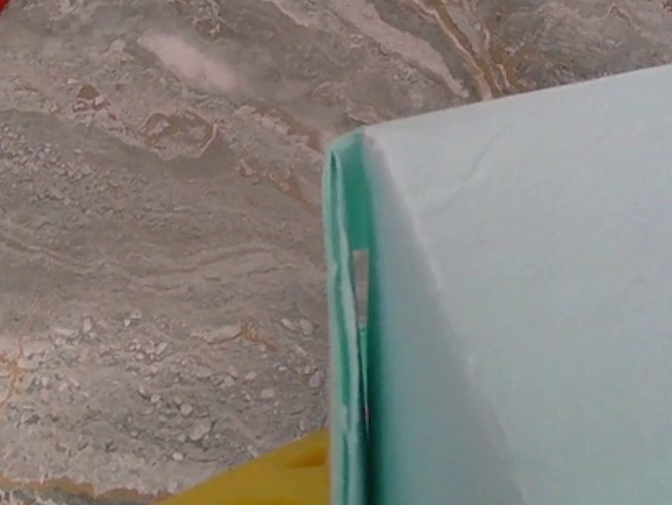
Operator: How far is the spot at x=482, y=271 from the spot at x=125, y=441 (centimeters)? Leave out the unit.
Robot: 15.0
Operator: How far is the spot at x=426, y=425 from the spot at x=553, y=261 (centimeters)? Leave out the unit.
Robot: 2.4
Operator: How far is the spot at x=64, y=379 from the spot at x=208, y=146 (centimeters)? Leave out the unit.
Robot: 8.3
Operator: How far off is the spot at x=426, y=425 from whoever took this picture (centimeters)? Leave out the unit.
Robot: 7.1
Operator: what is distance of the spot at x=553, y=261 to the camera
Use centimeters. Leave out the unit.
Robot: 7.5
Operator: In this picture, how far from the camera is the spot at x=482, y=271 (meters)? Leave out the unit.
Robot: 0.075
